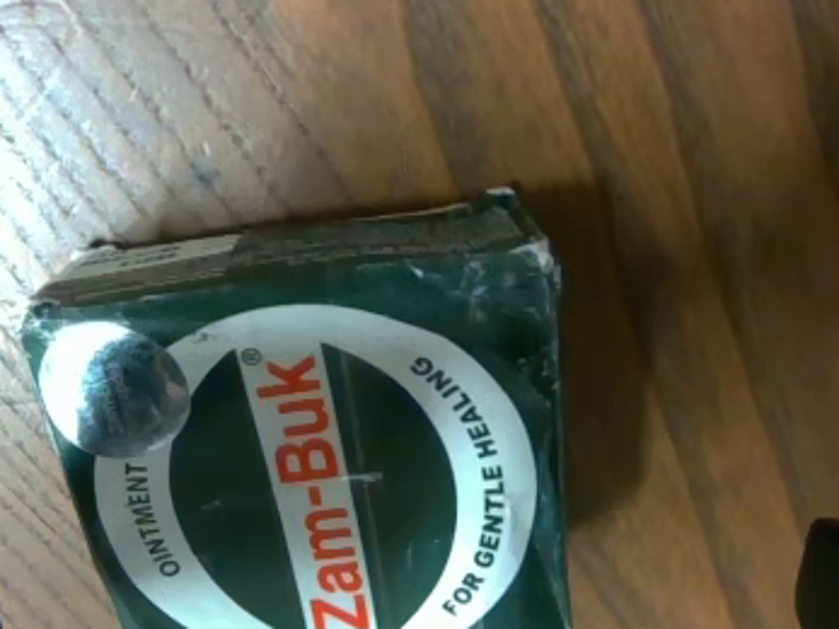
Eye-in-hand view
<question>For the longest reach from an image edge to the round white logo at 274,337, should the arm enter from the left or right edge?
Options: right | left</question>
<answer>right</answer>
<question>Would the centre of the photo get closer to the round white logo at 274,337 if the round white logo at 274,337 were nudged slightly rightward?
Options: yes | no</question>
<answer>yes</answer>
